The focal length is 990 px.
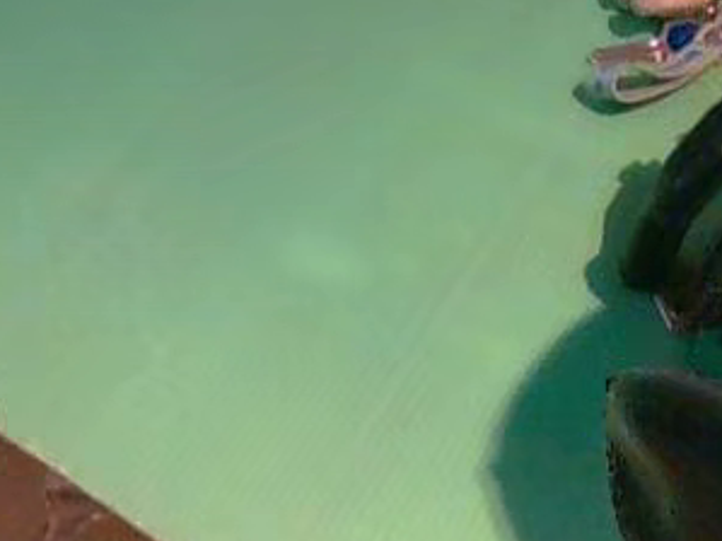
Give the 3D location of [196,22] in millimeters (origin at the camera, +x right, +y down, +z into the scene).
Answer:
(-63, -93, 369)

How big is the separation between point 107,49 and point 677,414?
30.3 cm

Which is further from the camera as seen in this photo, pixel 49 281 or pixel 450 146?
pixel 450 146

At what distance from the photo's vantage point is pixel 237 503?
252 mm

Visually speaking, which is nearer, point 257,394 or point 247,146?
point 257,394

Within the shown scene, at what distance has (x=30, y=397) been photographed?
26.1cm

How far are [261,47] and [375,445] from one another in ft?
0.548

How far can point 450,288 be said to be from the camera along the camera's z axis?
30.7 centimetres

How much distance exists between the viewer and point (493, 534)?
259 mm

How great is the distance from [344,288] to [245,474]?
0.070m

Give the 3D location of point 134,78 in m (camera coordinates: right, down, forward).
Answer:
(-0.082, -0.069, 0.346)

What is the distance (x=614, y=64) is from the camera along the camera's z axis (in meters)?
0.374

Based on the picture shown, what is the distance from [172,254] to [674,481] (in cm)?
22.8

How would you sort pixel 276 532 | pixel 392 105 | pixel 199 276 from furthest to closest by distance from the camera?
pixel 392 105
pixel 199 276
pixel 276 532

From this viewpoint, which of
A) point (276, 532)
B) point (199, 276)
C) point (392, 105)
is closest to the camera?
point (276, 532)

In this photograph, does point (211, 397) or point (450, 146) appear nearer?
point (211, 397)

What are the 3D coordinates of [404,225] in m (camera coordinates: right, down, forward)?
(0.013, -0.014, 0.320)

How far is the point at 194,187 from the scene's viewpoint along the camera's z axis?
1.042 feet

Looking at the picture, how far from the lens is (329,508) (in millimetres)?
256

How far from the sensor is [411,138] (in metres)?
0.345

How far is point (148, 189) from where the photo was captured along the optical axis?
1.030ft

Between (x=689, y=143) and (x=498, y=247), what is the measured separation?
62mm
